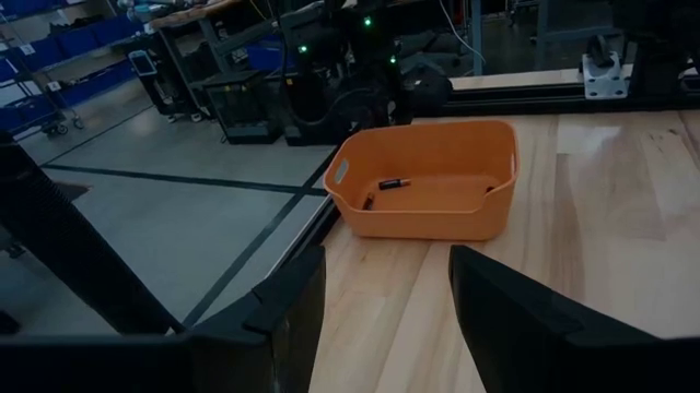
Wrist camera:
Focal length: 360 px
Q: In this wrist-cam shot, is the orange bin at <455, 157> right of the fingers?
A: Yes.
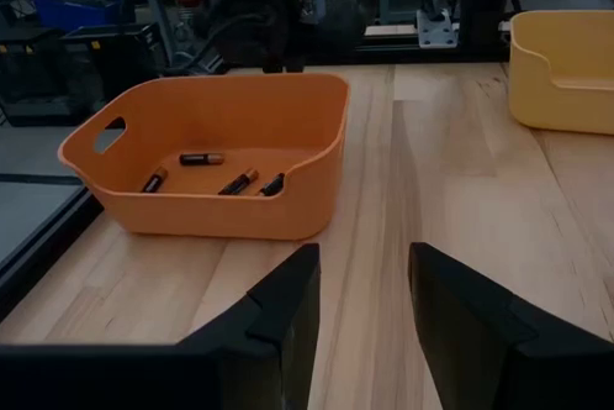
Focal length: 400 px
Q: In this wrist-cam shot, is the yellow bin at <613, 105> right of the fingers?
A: Yes.
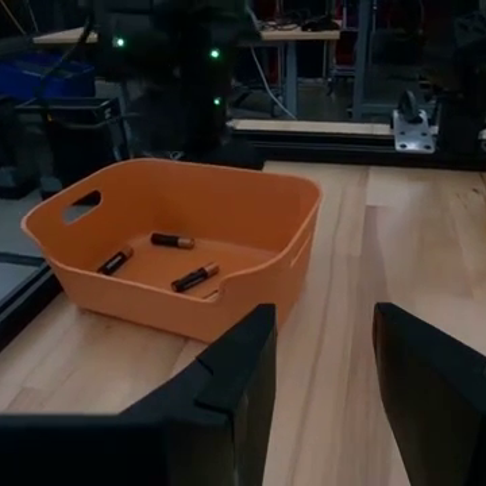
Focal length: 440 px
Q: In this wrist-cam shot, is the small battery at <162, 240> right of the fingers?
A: No.
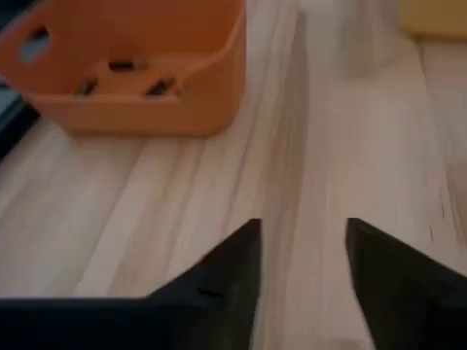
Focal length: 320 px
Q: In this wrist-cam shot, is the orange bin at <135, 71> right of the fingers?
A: No.
